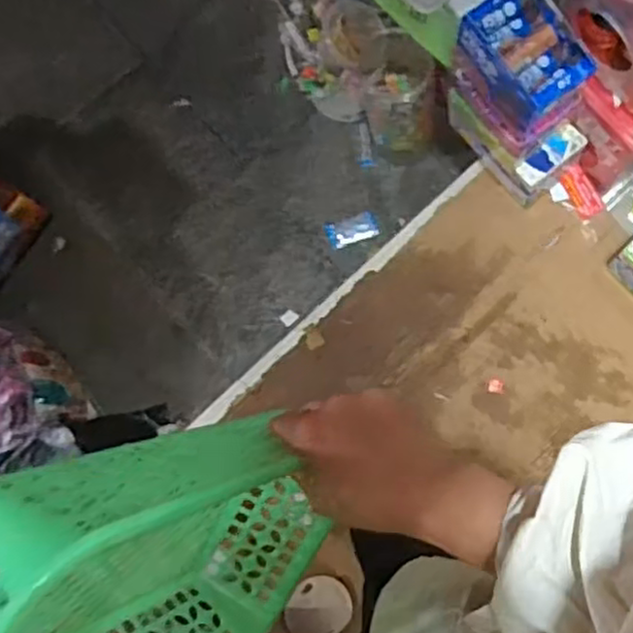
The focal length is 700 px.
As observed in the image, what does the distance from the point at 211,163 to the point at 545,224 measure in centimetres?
63.8

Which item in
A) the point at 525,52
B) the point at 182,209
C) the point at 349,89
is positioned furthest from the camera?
the point at 182,209

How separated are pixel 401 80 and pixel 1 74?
2.340ft

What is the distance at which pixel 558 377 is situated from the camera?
1163 millimetres

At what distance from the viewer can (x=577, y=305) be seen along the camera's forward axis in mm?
1169

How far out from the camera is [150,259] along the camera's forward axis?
142.4 centimetres

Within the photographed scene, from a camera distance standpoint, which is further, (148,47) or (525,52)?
(148,47)

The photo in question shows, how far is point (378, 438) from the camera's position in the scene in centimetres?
39.7

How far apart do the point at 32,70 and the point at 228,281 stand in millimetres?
497

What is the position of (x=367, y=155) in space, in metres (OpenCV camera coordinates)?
(0.116, -0.309, 1.440)

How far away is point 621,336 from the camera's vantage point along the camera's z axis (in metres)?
1.152

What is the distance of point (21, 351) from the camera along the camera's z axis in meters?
1.314

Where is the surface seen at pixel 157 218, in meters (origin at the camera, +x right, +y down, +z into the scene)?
(-0.272, -0.170, 1.437)

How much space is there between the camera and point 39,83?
4.830 feet

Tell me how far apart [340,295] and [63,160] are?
0.587 metres

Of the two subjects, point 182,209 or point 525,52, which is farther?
point 182,209

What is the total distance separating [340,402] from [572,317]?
87.4 centimetres

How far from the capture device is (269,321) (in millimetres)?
1414

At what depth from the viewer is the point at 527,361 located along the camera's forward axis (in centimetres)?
116.9

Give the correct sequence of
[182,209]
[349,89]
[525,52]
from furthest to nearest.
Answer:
[182,209]
[349,89]
[525,52]

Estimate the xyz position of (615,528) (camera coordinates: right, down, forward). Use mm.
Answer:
(150, 107, 322)

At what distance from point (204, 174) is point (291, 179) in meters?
0.162
